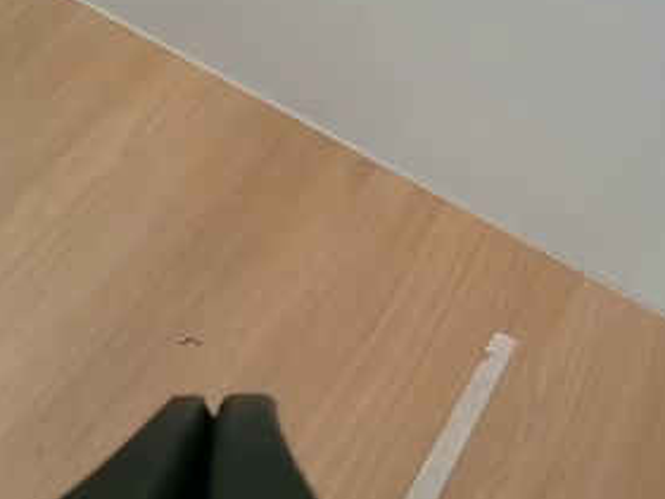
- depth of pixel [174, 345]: 44.1 centimeters
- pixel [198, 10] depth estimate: 49.9 centimeters
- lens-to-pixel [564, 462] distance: 43.5 centimeters
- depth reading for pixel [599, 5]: 36.2 centimeters
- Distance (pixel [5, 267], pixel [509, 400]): 25.3 centimeters
